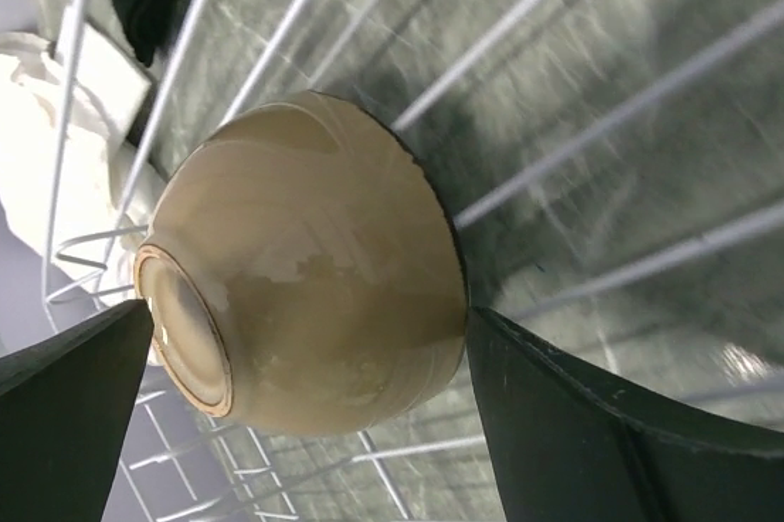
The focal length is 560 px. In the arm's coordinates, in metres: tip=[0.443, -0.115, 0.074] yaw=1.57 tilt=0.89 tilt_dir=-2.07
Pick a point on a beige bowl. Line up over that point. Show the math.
Beige bowl: at (299, 280)
Going straight down, the gripper lands at: (309, 313)
Gap right in the image: about 0.005 m
Gap up in the image: about 0.016 m
Image right, in the arm's axes = (cos(yaw), sin(yaw)) = (cos(1.57), sin(1.57)) = (0.001, 1.000)
Image up, in the arm's axes = (-sin(yaw), cos(yaw)) = (-1.000, 0.001)
Move = gap right * image right + gap up * image up = 0.005 * (0.001, 1.000) + 0.016 * (-1.000, 0.001) = (-0.016, 0.005) m
Target = tip + move = (0.443, -0.115) + (-0.016, 0.005) = (0.427, -0.110) m
Distance to move = sqrt((-0.016)^2 + 0.005^2) = 0.017 m
Lined up already (within 0.02 m)? 0.017 < 0.02, so yes
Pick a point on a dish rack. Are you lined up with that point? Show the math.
Dish rack: at (400, 463)
Going straight down, the gripper lands at: (309, 313)
Gap right in the image: about -0.013 m (as if seen from straight overhead; perspective puts the point's pixel right of the landing spot)
Gap up in the image: about -0.120 m
Image right, in the arm's axes = (cos(yaw), sin(yaw)) = (cos(1.57), sin(1.57)) = (0.001, 1.000)
Image up, in the arm's axes = (-sin(yaw), cos(yaw)) = (-1.000, 0.001)
Move = gap right * image right + gap up * image up = -0.013 * (0.001, 1.000) + (-0.120) * (-1.000, 0.001) = (0.120, -0.013) m
Target = tip + move = (0.443, -0.115) + (0.120, -0.013) = (0.563, -0.128) m
Distance to move = sqrt(0.120^2 + (-0.013)^2) = 0.121 m
Lined up (within 0.02 m)? 0.121 >= 0.02, so no
